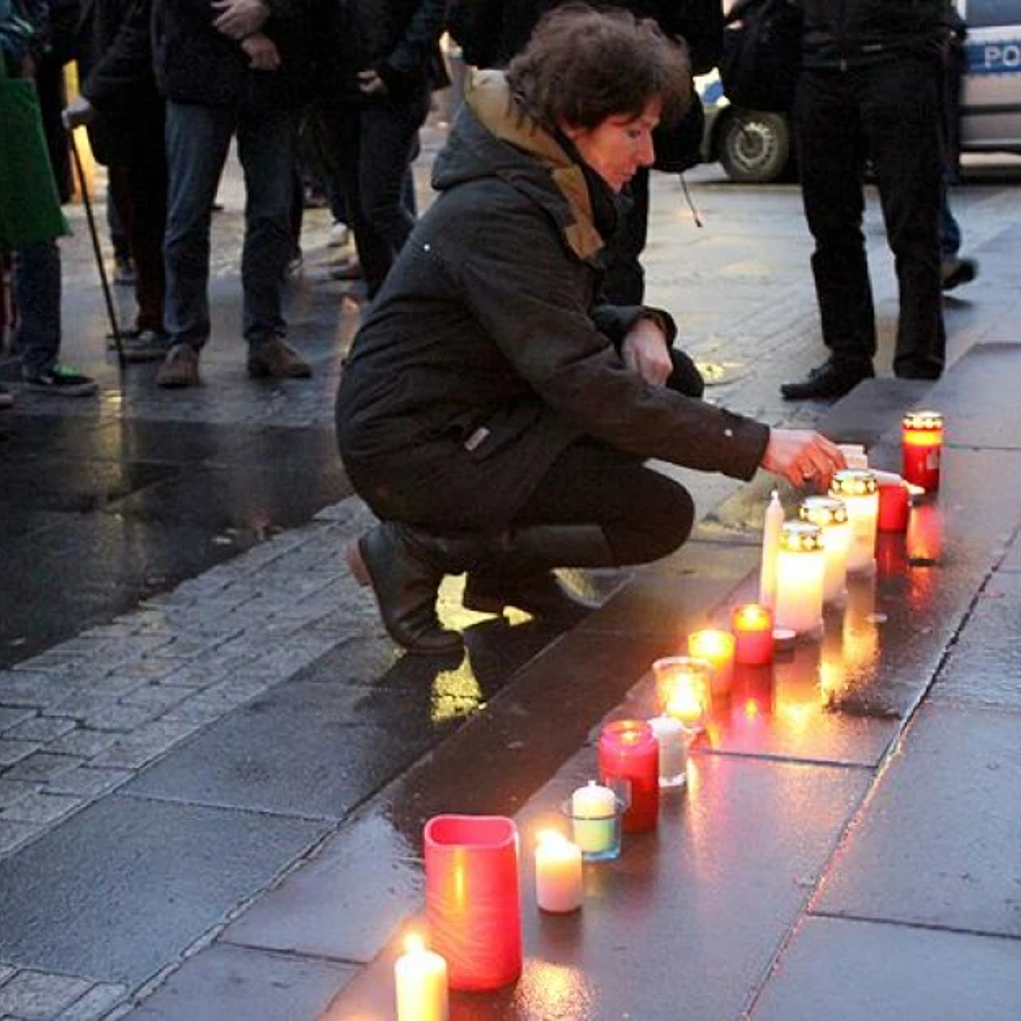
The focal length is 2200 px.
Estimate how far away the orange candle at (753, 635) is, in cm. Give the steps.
Endpoints: (750, 602), (757, 667)
Real size ≈ 13.3 cm
Size in the image = sqrt((757 - 750)^2 + (667 - 602)^2) = 65 px
Distance = focal length * real size / size in the image = 2200 * 13.3 / 65 = 450.2 cm
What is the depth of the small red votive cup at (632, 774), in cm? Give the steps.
Endpoints: (627, 718), (630, 833)
Real size ≈ 19.1 cm
Size in the image = sqrt((630 - 627)^2 + (833 - 718)^2) = 115 px
Distance = focal length * real size / size in the image = 2200 * 19.1 / 115 = 365.4 cm
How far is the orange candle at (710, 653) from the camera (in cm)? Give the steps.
Endpoints: (715, 627), (715, 693)
Real size ≈ 13.1 cm
Size in the image = 693 - 627 = 66 px
Distance = focal length * real size / size in the image = 2200 * 13.1 / 66 = 436.7 cm
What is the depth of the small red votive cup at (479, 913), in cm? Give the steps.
Endpoints: (470, 815), (477, 991)
Real size ≈ 24.9 cm
Size in the image = sqrt((477 - 470)^2 + (991 - 815)^2) = 176 px
Distance = focal length * real size / size in the image = 2200 * 24.9 / 176 = 311.2 cm
